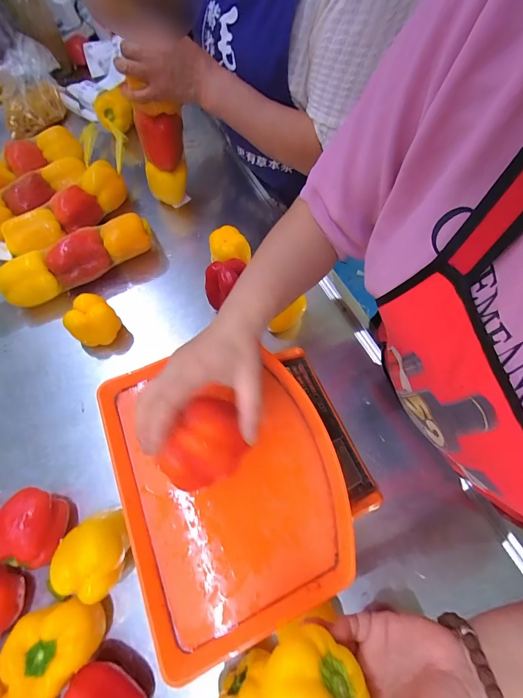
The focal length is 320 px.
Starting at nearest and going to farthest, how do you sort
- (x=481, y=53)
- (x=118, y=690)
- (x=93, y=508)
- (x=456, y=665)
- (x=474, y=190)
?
1. (x=481, y=53)
2. (x=474, y=190)
3. (x=456, y=665)
4. (x=118, y=690)
5. (x=93, y=508)

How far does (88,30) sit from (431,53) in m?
1.440

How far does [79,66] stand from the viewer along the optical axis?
1001mm

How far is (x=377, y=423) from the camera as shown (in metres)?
0.573

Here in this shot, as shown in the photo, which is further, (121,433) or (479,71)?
(121,433)

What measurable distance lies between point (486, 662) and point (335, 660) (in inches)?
4.32

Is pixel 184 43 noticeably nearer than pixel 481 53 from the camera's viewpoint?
No

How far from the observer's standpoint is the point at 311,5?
37.5 cm

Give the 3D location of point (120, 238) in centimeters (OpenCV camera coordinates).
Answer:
(-25.2, -20.0, 56.0)

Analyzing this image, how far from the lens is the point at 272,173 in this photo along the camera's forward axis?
2.132 feet

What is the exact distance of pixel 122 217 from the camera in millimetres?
562

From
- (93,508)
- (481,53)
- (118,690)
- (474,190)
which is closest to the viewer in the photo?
(481,53)

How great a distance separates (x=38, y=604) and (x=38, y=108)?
40.80 inches

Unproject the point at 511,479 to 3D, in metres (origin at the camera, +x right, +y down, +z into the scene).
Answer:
(0.175, 0.089, 0.233)

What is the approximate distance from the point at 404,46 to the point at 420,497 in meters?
0.655

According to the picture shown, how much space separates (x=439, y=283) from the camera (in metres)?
0.233

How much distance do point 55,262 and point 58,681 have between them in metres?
0.525

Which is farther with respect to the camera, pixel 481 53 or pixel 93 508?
pixel 93 508

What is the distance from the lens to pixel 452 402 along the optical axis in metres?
0.262

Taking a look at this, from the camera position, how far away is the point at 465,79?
0.572 feet

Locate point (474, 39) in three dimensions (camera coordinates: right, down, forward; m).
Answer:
(0.116, -0.169, 0.163)

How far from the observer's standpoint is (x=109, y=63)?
88.3 cm

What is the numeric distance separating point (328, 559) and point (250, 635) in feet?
0.305
